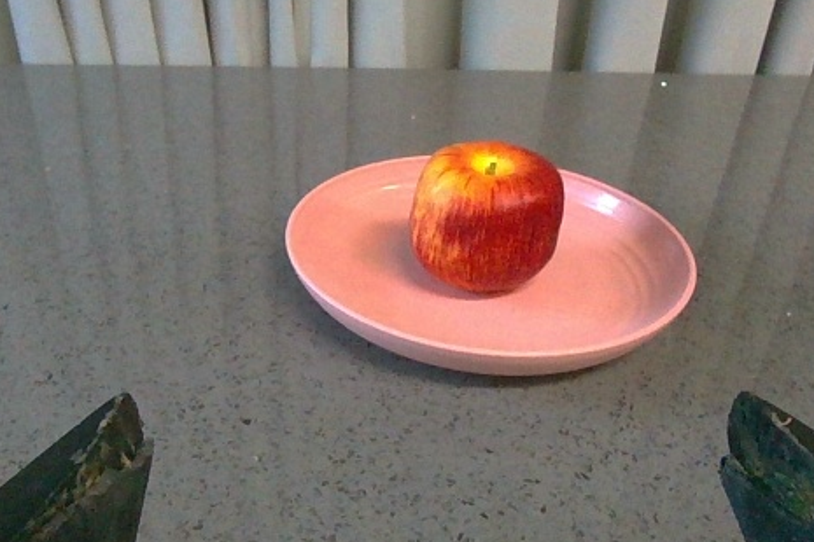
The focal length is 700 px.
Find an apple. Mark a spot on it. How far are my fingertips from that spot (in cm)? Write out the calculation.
Where the fingertips would meet: at (421, 403), depth ≈ 10.2 cm
Apple: at (487, 215), depth ≈ 29.9 cm
Forward = object depth − fingertip depth = 29.9 − 10.2 = 19.7 cm
Right of the fingertips ≈ 4.5 cm
Down from the fingertips ≈ -3.9 cm
Distance = √(forward² + right² + down²) = √(19.7² + 4.5² + (-3.9)²) = 20.6 cm
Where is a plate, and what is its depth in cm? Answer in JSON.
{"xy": [625, 299], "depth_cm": 33.0}
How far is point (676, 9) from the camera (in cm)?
71.2
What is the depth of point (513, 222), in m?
0.300
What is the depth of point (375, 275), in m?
0.349
